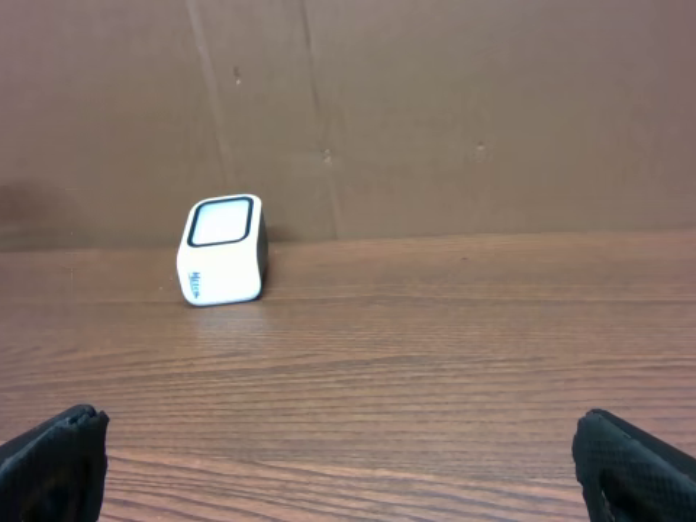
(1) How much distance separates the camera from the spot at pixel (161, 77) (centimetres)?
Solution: I'd say 61.1 centimetres.
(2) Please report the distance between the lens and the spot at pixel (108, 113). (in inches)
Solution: Somewhere near 25.7 inches.
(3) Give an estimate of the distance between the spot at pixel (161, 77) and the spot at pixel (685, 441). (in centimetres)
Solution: I get 65.8 centimetres.
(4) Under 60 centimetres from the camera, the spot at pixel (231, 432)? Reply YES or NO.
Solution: YES
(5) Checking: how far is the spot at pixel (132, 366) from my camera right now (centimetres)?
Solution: Around 44.6 centimetres.
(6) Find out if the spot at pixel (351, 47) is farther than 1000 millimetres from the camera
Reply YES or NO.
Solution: NO
